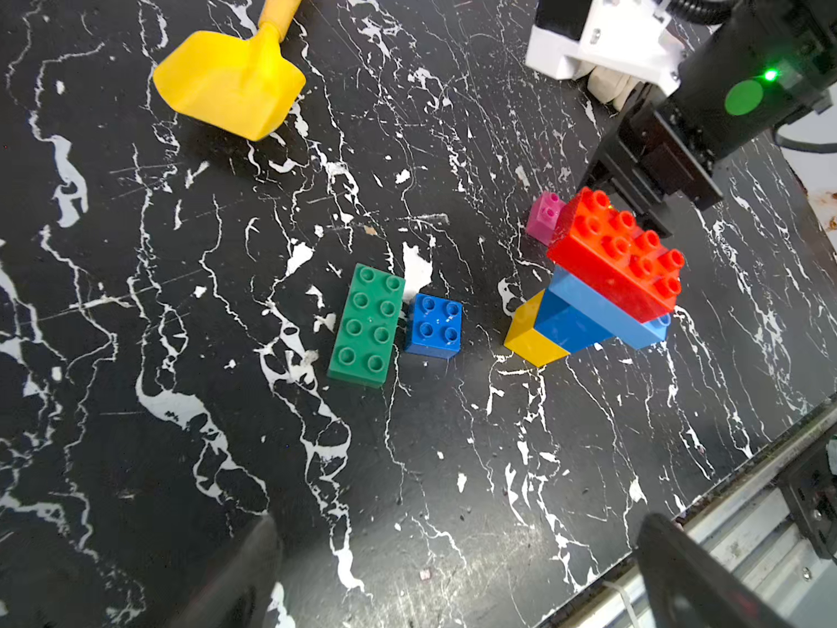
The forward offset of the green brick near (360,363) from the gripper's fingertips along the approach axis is 11.3 centimeters.
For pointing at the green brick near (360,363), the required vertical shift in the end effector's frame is down.
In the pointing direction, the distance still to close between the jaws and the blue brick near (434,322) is 14.5 centimeters.
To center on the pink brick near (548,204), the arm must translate right.
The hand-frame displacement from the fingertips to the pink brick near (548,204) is 7.0 centimeters to the right, 3.5 centimeters up and 24.4 centimeters forward.
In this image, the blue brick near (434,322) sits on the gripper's left.
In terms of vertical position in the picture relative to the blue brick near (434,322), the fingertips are further down.
